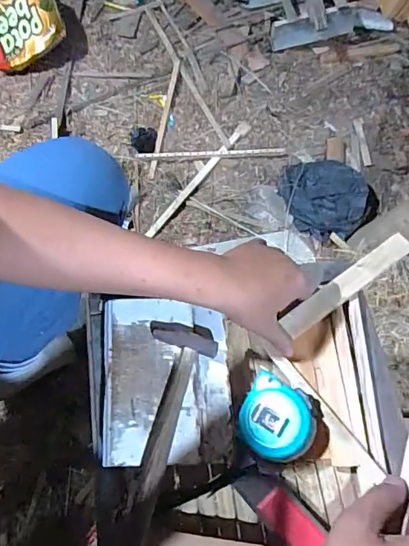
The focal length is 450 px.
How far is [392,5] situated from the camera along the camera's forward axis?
4.446ft

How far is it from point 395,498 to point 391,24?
1382 millimetres

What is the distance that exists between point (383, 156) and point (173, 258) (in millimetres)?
919

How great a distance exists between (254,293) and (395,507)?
0.20 meters

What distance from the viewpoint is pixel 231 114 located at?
1161 mm

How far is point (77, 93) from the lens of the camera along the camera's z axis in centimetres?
113.1

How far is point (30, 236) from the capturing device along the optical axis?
1.266ft

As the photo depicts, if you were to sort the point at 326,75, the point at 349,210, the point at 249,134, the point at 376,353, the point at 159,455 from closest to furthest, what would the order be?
the point at 159,455, the point at 376,353, the point at 349,210, the point at 249,134, the point at 326,75

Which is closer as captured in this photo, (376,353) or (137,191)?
(376,353)

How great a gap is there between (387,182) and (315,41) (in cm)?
43.8

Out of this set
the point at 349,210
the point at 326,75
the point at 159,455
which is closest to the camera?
the point at 159,455

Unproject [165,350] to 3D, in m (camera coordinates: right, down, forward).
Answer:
(-0.047, 0.085, 0.495)

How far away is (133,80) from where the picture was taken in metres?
1.18

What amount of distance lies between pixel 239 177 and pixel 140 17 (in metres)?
0.58

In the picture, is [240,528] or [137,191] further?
[137,191]

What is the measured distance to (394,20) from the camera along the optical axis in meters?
1.36

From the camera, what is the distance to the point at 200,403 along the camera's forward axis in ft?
1.58

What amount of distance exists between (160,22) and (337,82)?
1.673 ft

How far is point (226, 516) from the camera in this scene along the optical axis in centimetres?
48.4

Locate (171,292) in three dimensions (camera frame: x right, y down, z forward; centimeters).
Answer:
(-3.5, 1.9, 42.6)

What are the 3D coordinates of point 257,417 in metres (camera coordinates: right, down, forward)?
(0.051, 0.151, 0.477)

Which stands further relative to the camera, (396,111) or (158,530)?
(396,111)

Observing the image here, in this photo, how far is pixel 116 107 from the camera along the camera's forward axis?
1133 millimetres
